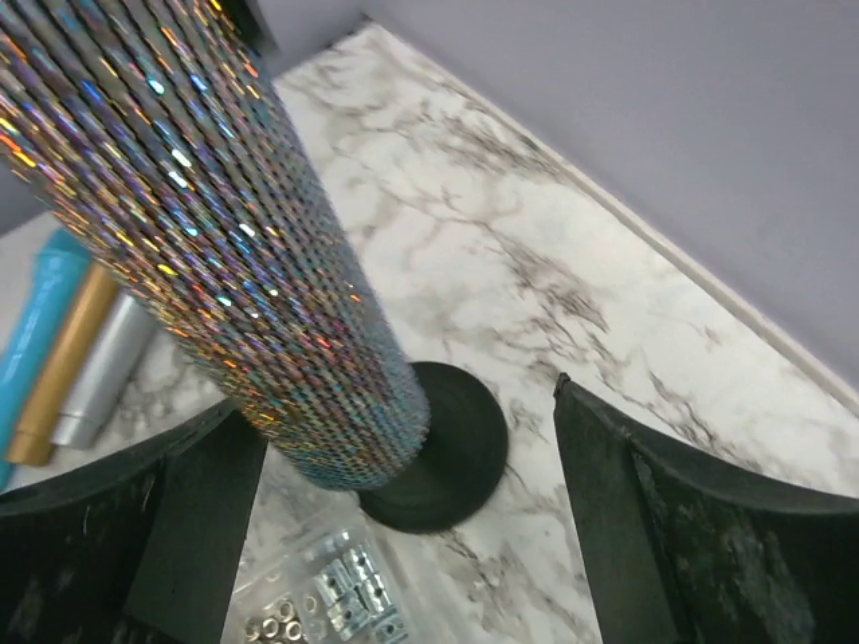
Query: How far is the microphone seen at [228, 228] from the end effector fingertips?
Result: 0.078 m
